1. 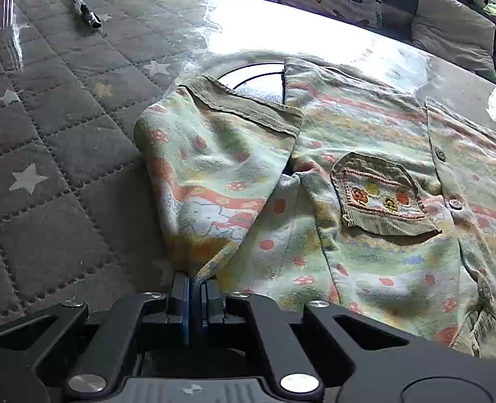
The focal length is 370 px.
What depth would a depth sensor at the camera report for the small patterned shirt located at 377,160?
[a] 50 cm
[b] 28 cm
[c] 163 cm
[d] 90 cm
[b]

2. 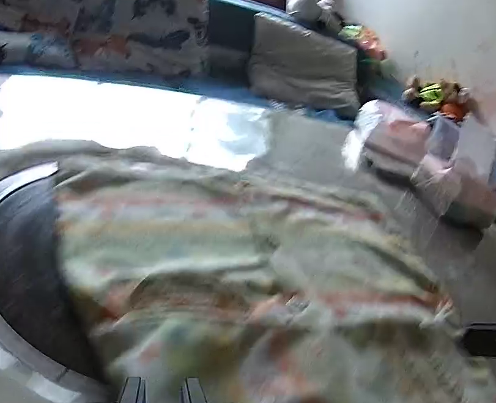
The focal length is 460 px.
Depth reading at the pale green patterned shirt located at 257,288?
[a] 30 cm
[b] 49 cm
[a]

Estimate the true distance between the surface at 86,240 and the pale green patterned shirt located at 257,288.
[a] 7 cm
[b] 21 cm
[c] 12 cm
[c]

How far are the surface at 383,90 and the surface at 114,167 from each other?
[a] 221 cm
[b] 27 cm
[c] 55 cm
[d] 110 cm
[a]

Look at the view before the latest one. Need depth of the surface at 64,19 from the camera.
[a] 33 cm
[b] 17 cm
[a]

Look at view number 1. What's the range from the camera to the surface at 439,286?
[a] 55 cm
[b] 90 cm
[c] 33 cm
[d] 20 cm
[d]

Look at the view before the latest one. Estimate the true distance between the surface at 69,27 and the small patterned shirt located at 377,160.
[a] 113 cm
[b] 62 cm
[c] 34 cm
[c]

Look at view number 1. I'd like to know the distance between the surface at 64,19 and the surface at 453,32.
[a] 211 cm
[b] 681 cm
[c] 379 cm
[a]

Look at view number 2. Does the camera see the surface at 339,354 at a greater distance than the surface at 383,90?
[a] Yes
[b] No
[b]

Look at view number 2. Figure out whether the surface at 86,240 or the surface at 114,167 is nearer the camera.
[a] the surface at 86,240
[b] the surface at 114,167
[a]

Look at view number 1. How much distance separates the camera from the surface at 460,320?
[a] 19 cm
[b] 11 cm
[a]

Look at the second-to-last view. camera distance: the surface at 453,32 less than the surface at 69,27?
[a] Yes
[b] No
[b]

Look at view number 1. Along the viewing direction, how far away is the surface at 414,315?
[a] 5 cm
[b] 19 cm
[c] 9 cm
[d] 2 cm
[b]

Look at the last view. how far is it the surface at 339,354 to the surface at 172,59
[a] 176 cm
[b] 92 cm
[a]

